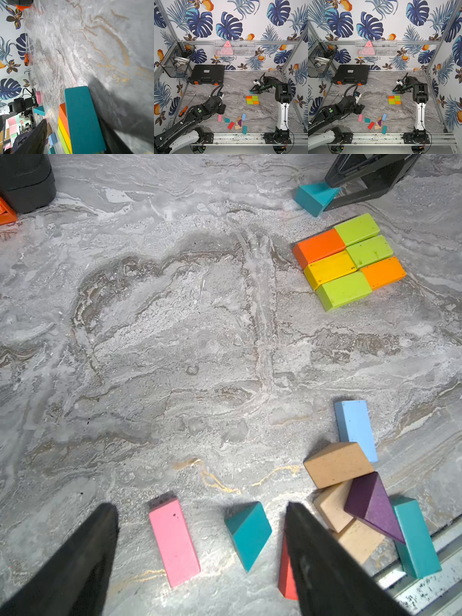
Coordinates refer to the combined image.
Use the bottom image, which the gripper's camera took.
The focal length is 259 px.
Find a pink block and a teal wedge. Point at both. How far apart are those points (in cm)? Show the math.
Pink block: pixel (174, 542), depth ≈ 23.3 cm
Teal wedge: pixel (314, 197), depth ≈ 33.3 cm
Gap across the image ≈ 39.3 cm
Depth gap = 33.3 - 23.3 = 10.0 cm
Straight-line distance = √(gap across the image² + depth gap²) = √(39.3² + 10.0²) = 40.6 cm
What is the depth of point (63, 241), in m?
0.307
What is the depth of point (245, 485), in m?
0.262
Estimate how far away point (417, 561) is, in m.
0.245
